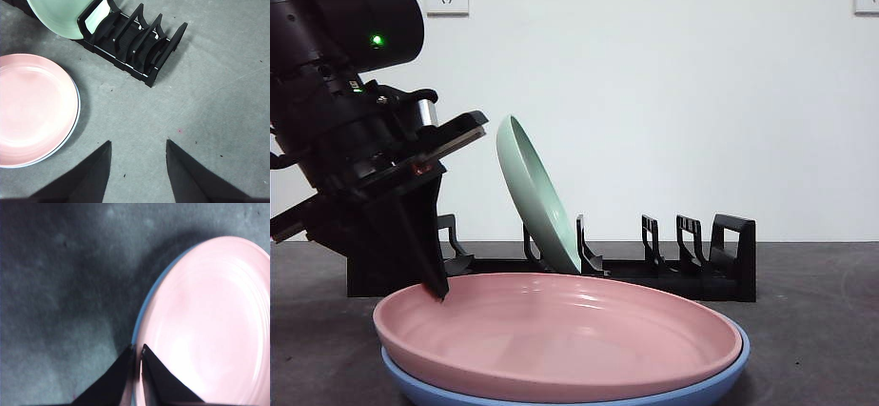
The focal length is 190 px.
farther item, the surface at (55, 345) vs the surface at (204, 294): the surface at (204, 294)
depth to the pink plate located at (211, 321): 18 cm
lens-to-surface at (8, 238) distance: 12 cm
